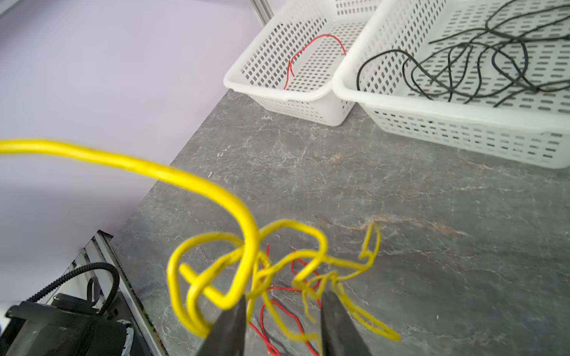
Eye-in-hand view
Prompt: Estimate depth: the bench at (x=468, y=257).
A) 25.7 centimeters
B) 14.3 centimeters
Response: A) 25.7 centimeters

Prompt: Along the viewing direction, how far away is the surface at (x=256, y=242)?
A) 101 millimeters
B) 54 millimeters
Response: A) 101 millimeters

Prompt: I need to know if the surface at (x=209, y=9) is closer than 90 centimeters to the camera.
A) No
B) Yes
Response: B) Yes

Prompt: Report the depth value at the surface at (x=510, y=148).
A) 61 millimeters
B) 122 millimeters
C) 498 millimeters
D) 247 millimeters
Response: D) 247 millimeters

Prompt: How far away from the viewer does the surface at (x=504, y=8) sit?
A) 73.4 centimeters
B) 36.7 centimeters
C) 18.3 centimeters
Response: B) 36.7 centimeters

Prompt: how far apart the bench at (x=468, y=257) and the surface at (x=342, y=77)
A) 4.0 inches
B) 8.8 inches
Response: B) 8.8 inches

